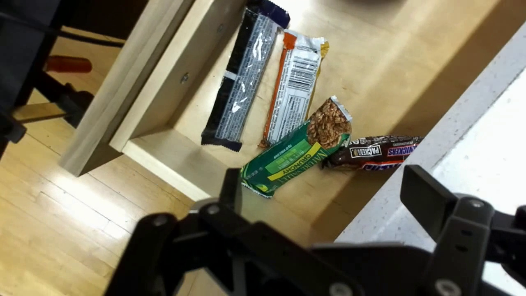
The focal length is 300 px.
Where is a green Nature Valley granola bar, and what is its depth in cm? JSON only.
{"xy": [318, 137], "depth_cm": 28.5}
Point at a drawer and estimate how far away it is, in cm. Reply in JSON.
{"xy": [413, 47], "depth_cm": 31.1}
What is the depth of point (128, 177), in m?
1.12
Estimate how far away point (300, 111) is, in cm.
30.8
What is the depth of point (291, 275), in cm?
7.4
